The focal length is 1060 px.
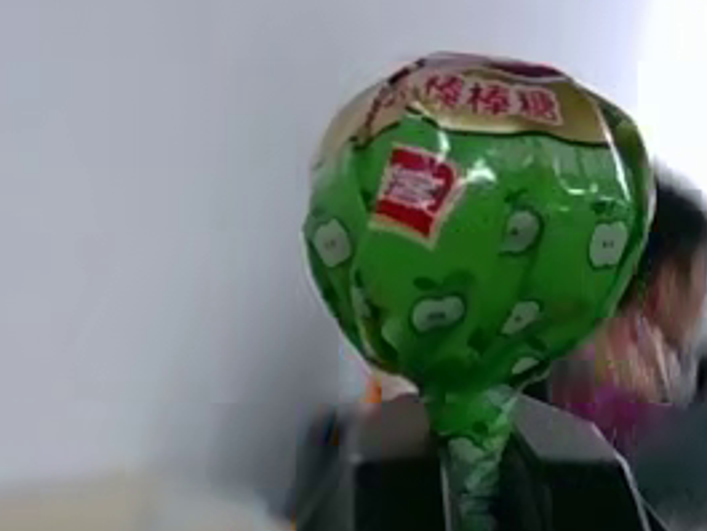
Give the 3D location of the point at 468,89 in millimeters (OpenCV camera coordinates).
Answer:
(9, -14, 87)

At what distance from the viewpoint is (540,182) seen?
7.9 cm

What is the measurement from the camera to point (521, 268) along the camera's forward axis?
8.0 centimetres

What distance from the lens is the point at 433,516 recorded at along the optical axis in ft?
0.229

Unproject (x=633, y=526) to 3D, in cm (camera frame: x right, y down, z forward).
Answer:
(2.0, 1.8, 7.2)

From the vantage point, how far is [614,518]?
7.2 centimetres

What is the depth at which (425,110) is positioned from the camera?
8.4 cm

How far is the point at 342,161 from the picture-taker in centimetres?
8.6

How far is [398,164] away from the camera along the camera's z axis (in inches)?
3.19

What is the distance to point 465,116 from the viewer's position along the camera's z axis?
3.27 inches

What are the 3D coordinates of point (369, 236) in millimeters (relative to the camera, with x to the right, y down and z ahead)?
(1, -2, 81)

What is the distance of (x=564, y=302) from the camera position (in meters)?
0.083
